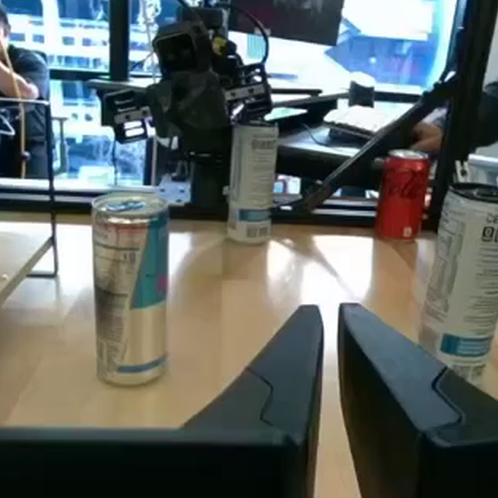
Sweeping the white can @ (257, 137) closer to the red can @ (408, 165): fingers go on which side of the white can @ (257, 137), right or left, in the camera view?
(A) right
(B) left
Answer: B
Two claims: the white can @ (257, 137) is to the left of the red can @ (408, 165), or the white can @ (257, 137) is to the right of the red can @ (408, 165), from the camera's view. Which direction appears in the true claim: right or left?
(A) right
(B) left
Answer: B
